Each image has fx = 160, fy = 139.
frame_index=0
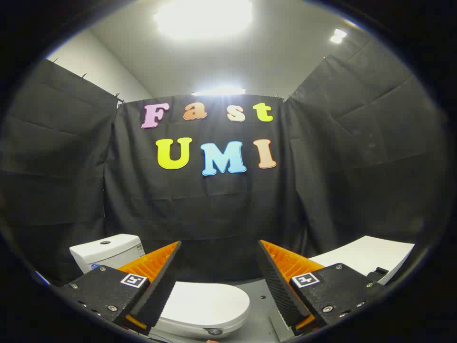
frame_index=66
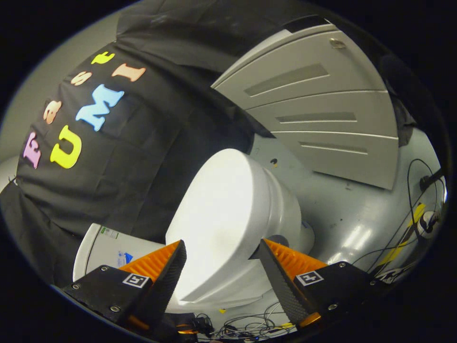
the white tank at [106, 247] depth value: 0.28 m.
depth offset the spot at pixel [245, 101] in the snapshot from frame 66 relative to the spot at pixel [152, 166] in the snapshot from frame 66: -0.55 m.
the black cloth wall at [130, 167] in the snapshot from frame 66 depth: 0.81 m.
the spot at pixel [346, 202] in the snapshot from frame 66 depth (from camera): 0.37 m.
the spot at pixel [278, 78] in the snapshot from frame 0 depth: 2.44 m.
